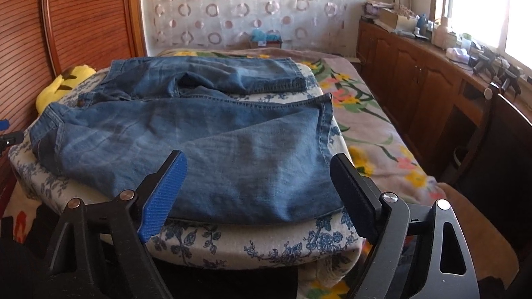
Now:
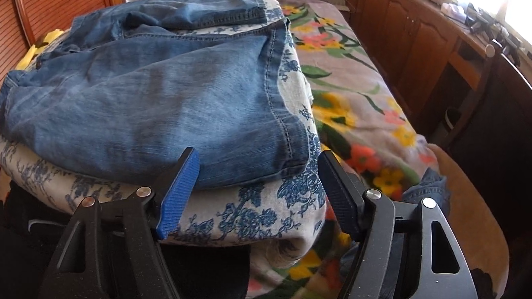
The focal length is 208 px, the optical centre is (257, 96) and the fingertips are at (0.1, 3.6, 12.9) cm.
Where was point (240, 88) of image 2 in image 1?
[309, 152]
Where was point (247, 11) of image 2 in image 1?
[292, 81]
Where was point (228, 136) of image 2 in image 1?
[305, 185]
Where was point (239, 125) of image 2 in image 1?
[310, 178]
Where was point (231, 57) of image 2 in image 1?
[302, 128]
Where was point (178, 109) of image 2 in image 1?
[274, 168]
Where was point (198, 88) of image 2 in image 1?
[285, 153]
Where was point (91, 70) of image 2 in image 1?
[153, 123]
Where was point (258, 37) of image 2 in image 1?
[313, 110]
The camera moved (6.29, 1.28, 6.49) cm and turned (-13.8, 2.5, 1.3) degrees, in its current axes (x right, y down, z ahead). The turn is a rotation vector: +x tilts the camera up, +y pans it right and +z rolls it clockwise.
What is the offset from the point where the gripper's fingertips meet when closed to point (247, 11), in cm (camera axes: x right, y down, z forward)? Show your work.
Same point in image 1: (292, 81)
Lens distortion: small
Corrected for the turn = (292, 81) rotated by (13.8, -2.5, -1.3) degrees = (283, 28)
Parallax in x = 283 − 247 = 36 px
Pixels from centre = 283 − 257 = 26 px
Depth = (focal length × move right − pixels from centre × move ahead) ÷ parallax = (208 × 6.29 − 26 × 6.49) ÷ 36 = (1308.32 − 168.74) ÷ 36 = 1139.58 ÷ 36 = 31.7 cm
Right of the camera ≈ -1.6 cm
Down from the camera ≈ -13.8 cm
Offset = (right, down, depth) − fingertips = (-1.6, -13.8, 31.7) − (0.1, 3.6, 12.9) = (-1.7, -17.4, 18.8) cm
Would closing now pinch that exact spot? no
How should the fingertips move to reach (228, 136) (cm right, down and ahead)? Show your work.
Same point in image 1: (305, 185)
Lens distortion: too large to triangulate
Estimated depth ≈ 14.1 cm
Right of the camera = (x − centre x) × depth ÷ focal length = (228 − 257) × 14.1 ÷ 208 = -2.0 cm
Down from the camera = (y − centre y) × depth ÷ focal length = (136 − 96) × 14.1 ÷ 208 = 2.7 cm
Offset = (right, down, depth) − fingertips = (-2.0, 2.7, 14.1) − (0.1, 3.6, 12.9) = (-2.1, -0.9, 1.2) cm
Would closing now pinch that exact spot? maybe
